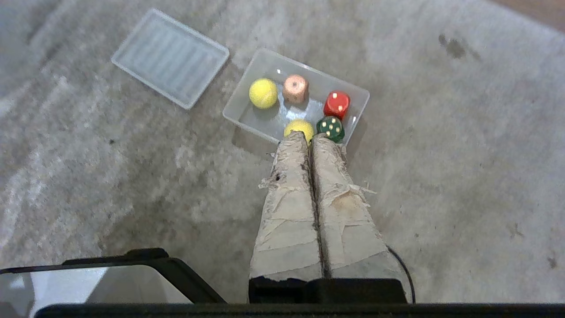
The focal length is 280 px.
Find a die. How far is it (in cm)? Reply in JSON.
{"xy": [336, 106], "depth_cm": 60.2}
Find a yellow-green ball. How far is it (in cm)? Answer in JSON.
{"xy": [263, 95], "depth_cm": 62.0}
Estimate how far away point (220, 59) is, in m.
0.713
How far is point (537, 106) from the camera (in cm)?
62.3
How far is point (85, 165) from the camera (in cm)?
69.1
